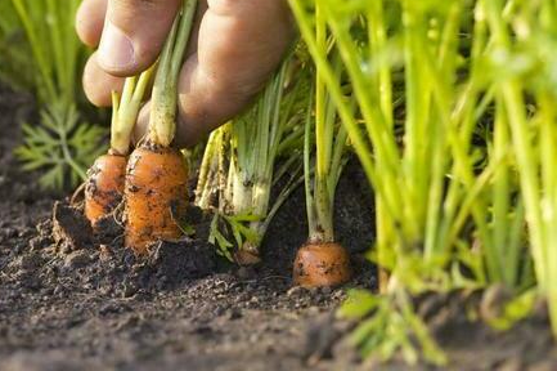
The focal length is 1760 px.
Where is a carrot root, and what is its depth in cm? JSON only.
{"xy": [155, 196], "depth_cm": 56.8}
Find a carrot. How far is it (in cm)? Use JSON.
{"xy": [157, 147], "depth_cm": 57.3}
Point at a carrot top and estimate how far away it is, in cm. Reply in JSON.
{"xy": [174, 63], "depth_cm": 57.2}
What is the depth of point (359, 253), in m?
0.57
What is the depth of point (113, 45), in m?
0.58
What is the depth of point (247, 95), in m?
0.56
